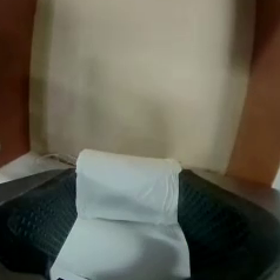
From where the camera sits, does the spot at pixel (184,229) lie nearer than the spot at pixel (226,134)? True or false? true
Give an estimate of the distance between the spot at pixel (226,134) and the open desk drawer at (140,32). roughly 4 in
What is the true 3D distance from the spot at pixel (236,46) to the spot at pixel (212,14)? roughly 1 in
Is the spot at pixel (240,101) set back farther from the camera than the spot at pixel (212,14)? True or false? true
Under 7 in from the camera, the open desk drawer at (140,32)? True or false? true
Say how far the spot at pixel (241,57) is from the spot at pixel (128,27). roughly 3 in
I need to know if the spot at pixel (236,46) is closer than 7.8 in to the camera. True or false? true
